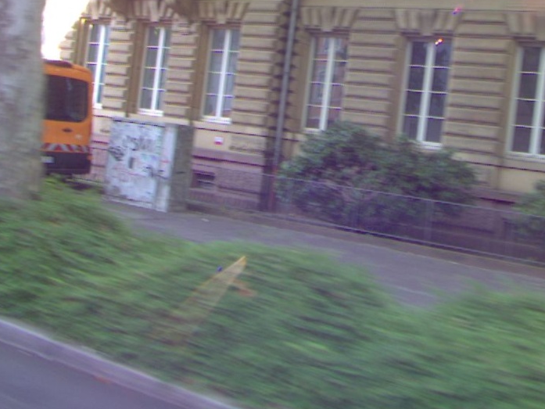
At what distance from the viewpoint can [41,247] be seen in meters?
6.15

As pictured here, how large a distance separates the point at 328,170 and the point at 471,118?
3.42 meters

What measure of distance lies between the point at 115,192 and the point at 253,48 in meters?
5.13

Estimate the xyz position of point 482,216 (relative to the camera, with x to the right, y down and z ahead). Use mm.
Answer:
(4263, 231, 15352)

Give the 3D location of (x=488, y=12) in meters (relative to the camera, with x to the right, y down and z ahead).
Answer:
(4.45, -3.81, 15.38)

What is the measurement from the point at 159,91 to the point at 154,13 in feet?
6.29

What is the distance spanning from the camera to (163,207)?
1449 cm

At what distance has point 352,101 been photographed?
17.1 m

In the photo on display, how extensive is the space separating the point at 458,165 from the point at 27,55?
837 centimetres

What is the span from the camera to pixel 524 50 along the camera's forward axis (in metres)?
17.6

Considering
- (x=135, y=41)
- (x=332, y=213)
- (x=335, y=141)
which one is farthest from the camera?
(x=135, y=41)

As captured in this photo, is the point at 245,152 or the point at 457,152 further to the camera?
the point at 245,152

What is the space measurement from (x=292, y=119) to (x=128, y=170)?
15.3ft

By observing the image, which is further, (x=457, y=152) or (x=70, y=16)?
(x=70, y=16)

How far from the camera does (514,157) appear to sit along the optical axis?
15453mm

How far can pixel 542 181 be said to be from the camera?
12999 millimetres

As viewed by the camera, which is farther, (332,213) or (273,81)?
(273,81)

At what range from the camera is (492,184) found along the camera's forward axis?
15.4 m

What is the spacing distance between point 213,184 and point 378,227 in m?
5.99

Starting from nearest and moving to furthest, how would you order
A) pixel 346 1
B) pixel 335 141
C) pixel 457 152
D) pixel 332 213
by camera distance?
pixel 335 141 < pixel 332 213 < pixel 457 152 < pixel 346 1

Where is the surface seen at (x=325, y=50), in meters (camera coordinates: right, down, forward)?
(1.40, -3.86, 19.79)

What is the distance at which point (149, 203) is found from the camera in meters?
14.7

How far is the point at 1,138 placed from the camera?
22.5 ft
